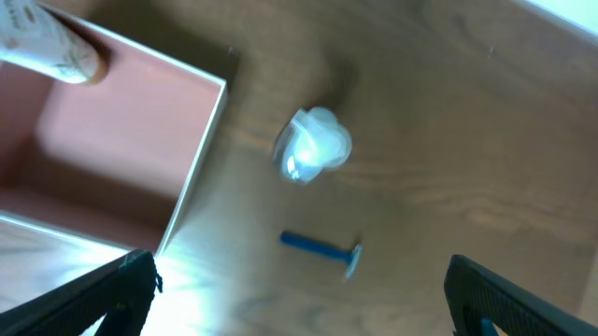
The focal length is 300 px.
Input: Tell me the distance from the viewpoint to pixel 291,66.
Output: That's 40.1 cm.
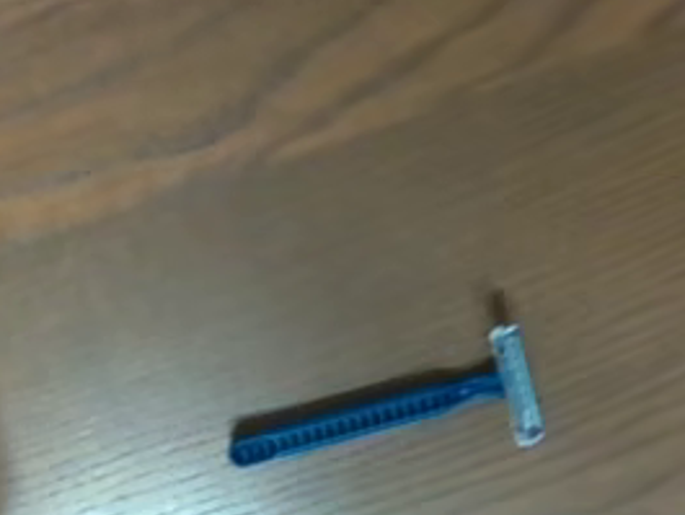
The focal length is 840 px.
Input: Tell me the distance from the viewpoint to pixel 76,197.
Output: That's 30.3 cm.
